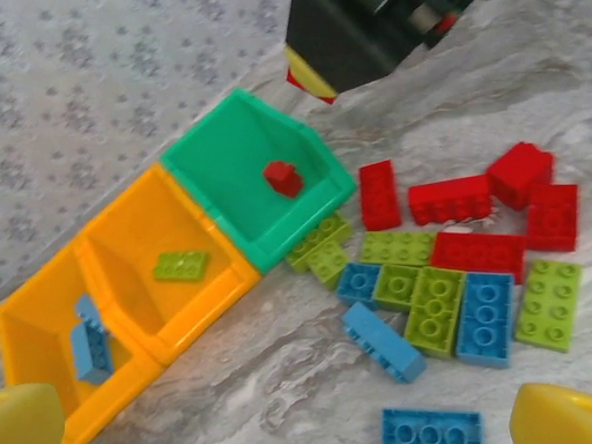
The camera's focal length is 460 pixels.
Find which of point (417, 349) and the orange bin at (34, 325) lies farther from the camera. The orange bin at (34, 325)
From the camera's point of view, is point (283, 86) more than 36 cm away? Yes
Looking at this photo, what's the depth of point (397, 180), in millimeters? About 443 mm
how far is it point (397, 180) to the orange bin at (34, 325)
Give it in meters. About 0.424 m
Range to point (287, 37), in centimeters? About 22.1 cm
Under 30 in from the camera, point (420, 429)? Yes
